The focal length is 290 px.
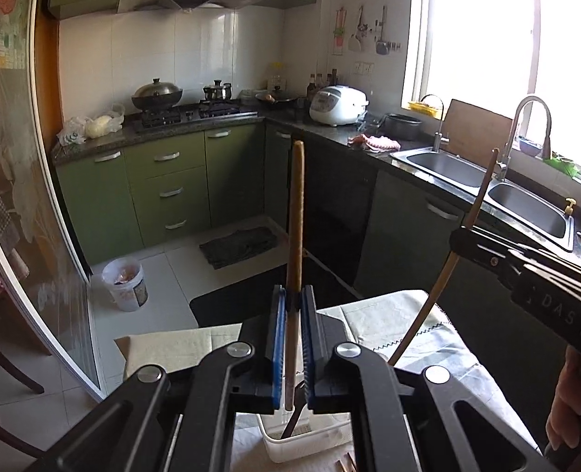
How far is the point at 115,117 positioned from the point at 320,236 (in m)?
1.444

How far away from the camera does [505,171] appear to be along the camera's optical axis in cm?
96.2

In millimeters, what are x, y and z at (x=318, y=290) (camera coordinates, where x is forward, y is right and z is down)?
(1522, 150, 292)

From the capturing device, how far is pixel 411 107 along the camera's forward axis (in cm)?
141.8

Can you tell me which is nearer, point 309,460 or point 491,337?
point 309,460

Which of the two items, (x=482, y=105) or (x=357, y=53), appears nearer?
(x=482, y=105)

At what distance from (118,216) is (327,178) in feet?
3.944

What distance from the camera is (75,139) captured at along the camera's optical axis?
47.98 inches

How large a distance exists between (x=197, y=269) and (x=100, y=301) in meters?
0.642

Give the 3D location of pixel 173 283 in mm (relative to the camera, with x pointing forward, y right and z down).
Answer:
(1552, -679, 281)

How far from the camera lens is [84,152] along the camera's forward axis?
1148 millimetres

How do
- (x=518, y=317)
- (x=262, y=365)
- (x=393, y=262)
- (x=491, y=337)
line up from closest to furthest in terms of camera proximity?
(x=262, y=365) < (x=518, y=317) < (x=491, y=337) < (x=393, y=262)

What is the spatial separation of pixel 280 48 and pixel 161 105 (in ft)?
3.844

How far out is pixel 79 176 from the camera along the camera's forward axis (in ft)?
3.892

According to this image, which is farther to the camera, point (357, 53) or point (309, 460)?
point (357, 53)

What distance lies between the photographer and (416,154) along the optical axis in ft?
3.863

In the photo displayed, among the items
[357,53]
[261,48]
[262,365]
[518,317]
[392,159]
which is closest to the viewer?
[262,365]

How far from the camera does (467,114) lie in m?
1.142

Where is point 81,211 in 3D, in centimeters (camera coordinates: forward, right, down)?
(128.9, -117.3, -12.5)

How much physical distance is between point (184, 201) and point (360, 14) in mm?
1667

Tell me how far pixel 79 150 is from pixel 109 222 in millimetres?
466

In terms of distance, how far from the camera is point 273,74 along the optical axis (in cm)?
204.8

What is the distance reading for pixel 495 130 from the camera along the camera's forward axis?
3.336ft
